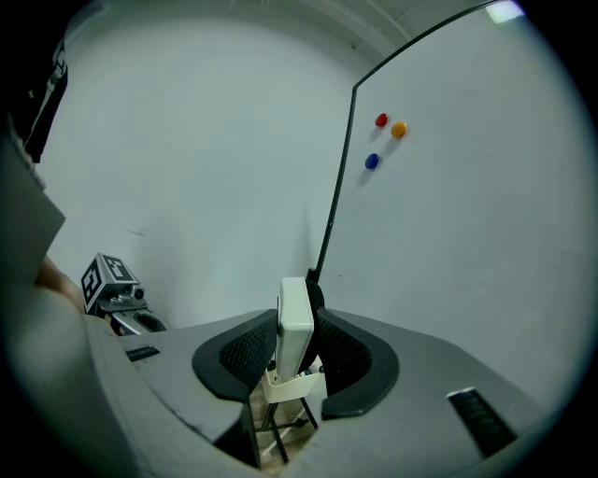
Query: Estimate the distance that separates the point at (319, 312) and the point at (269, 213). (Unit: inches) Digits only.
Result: 26
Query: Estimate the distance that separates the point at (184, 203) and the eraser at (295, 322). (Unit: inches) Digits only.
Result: 28
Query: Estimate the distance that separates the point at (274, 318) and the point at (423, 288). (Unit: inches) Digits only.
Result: 6
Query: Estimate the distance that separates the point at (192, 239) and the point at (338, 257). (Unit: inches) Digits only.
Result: 26
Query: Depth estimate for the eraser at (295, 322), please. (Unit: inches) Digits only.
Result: 4
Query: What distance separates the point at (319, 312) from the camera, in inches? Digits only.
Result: 4
